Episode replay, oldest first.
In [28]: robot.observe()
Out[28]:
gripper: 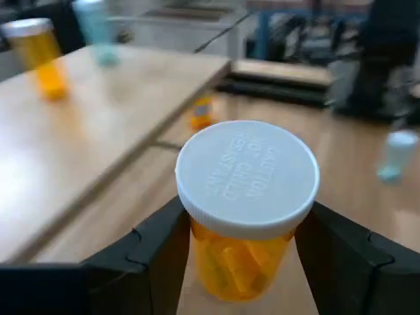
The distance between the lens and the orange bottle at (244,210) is 78 millimetres.
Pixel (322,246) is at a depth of 80 millimetres.
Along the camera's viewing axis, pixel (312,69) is 628 millimetres out.
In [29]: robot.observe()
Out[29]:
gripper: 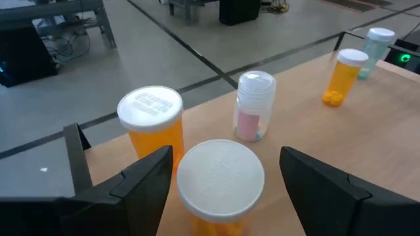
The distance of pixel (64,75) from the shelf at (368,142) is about 2719 millimetres.
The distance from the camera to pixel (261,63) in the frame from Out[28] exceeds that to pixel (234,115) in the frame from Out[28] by 183 millimetres.
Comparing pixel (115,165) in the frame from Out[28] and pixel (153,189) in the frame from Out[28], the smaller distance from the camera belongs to pixel (115,165) in the frame from Out[28].
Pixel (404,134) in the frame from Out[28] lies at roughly 322 millimetres from the camera.
